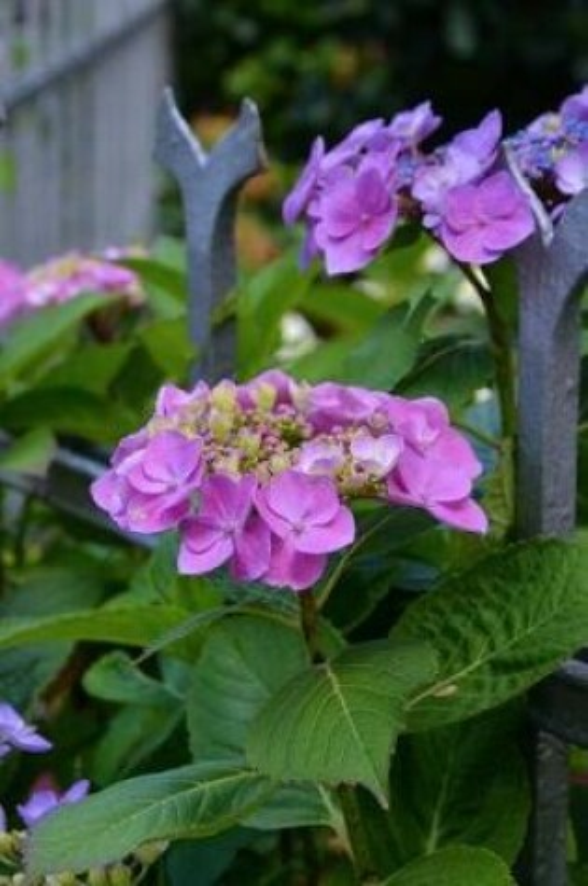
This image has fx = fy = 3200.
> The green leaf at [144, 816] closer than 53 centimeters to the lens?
Nope
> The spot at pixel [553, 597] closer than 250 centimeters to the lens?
Yep
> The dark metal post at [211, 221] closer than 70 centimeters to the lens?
Nope
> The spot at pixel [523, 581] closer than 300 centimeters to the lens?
Yep
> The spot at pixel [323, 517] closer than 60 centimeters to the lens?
Nope
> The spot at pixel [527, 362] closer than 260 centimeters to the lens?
Yep
